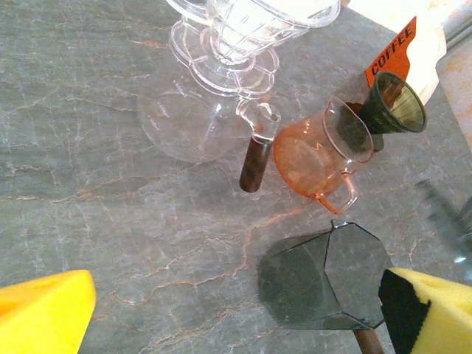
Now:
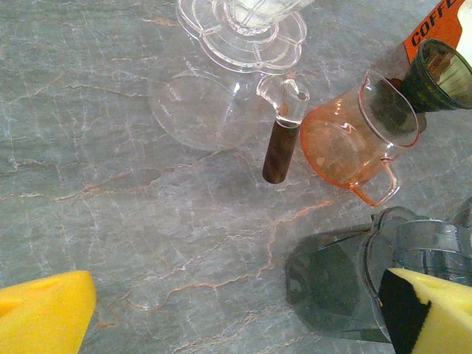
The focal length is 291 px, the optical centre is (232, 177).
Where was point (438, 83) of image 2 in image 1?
[391, 109]
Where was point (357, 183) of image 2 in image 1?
[322, 194]
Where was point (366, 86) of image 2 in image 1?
[329, 110]
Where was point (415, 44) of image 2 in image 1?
[374, 74]
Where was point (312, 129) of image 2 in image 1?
[284, 145]
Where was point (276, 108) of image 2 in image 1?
[253, 126]
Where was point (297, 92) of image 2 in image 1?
[270, 114]
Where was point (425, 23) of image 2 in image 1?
[382, 56]
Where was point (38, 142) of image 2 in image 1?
[35, 150]
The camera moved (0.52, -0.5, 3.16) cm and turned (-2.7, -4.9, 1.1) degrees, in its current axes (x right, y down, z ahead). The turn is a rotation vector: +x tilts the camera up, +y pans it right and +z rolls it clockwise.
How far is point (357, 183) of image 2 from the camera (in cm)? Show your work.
In image 1: (322, 194)
Lens distortion: small
With the camera's turn undone = (322, 194) rotated by (2.7, 4.9, -1.1) degrees = (350, 179)
Parallax in x = 350 - 357 = -7 px, too small to triangulate
Estimated depth ~ 30.3 cm
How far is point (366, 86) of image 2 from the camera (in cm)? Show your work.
In image 1: (329, 110)
Lens distortion: small
With the camera's turn undone = (329, 110) rotated by (2.7, 4.9, -1.1) degrees = (357, 91)
Parallax in x = 357 - 366 = -9 px, too small to triangulate
Estimated depth ~ 28.1 cm
